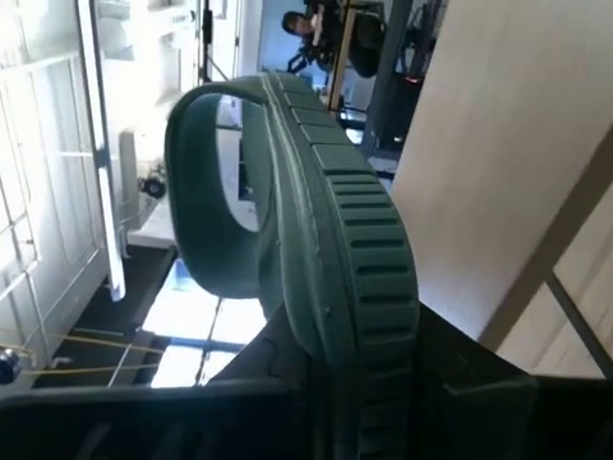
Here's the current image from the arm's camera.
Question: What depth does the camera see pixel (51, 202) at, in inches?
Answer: 146.5 inches

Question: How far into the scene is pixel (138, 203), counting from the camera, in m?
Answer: 4.980 meters

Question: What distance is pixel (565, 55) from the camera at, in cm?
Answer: 14.4 centimeters

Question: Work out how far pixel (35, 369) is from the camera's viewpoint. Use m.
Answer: 3.878 meters

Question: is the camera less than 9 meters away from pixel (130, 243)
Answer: Yes

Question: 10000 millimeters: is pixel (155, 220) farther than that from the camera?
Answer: No

